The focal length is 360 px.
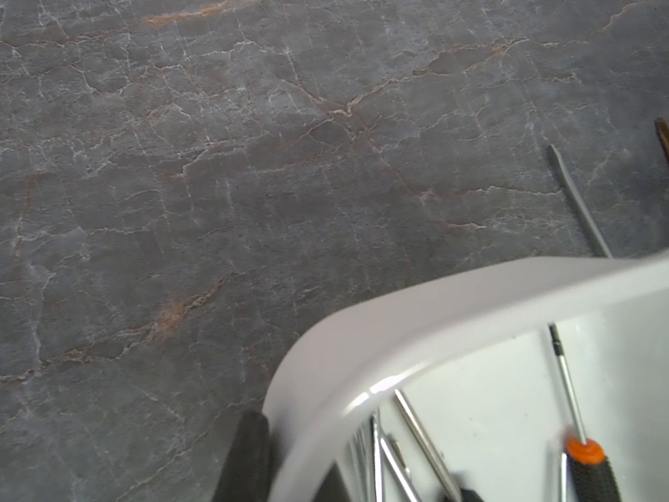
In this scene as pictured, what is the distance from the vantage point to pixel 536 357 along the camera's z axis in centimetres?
17.3

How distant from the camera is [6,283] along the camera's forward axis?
0.497ft

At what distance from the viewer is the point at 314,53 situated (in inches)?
8.92

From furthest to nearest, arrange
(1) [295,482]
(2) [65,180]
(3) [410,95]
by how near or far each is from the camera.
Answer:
(3) [410,95] → (2) [65,180] → (1) [295,482]

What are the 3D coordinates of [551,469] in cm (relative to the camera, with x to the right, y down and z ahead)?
(8.9, 8.7, 18.2)

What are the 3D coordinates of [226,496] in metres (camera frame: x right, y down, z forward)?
(-0.020, 0.042, 0.067)

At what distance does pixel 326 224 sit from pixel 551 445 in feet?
0.440

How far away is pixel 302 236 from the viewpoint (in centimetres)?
20.1

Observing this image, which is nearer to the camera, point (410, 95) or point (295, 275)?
point (295, 275)

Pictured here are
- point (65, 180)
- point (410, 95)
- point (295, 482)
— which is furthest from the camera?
point (410, 95)

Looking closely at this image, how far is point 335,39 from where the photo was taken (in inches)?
9.18

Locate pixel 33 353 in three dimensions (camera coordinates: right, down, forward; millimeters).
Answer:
(-142, 46, 151)

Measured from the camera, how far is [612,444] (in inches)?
7.41

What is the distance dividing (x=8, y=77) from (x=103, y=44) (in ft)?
0.178

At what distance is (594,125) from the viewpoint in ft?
0.912

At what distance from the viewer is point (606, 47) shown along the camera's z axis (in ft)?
0.980

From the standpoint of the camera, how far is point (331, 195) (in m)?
0.211

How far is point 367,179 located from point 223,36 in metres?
0.123

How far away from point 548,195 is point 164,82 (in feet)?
0.804

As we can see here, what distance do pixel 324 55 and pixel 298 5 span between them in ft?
0.128

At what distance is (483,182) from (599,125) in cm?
10.3

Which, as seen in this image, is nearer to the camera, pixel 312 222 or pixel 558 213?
pixel 312 222

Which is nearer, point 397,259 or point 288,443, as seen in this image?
point 288,443
